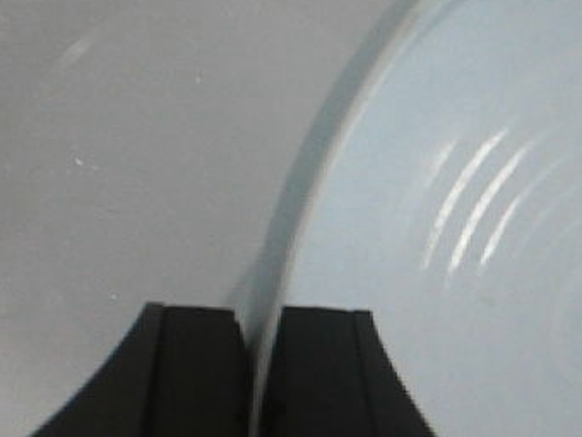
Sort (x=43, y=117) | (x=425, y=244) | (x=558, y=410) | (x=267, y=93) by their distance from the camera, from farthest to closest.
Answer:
(x=267, y=93) → (x=43, y=117) → (x=558, y=410) → (x=425, y=244)

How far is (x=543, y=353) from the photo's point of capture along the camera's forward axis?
163 millimetres

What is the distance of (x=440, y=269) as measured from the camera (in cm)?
14.7

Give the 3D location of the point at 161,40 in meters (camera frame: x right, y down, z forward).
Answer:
(-0.035, -0.048, 0.223)

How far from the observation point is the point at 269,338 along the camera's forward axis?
0.123 meters

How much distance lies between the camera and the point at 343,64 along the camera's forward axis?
0.247m

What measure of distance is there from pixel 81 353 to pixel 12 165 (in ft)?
0.175

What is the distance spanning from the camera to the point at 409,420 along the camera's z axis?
0.308ft

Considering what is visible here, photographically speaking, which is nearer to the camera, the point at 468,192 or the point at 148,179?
the point at 468,192

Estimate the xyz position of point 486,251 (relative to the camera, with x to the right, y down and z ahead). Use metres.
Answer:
(0.035, 0.006, 0.151)

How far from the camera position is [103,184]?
0.221 meters

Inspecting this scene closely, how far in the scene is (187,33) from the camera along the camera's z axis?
0.741ft

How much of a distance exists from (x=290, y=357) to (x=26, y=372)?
13.5cm

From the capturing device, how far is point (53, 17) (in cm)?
21.0

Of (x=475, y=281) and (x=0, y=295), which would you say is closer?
(x=475, y=281)

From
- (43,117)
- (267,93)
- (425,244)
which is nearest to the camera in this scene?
(425,244)

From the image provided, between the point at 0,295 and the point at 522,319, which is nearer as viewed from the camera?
the point at 522,319

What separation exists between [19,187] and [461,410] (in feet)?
0.400

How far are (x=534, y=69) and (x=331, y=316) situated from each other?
2.54 inches

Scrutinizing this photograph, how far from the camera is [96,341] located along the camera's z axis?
0.738 feet

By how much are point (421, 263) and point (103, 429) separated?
7.4cm

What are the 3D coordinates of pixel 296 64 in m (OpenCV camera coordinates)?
(0.002, -0.045, 0.241)

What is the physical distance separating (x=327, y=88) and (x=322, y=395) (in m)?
0.161
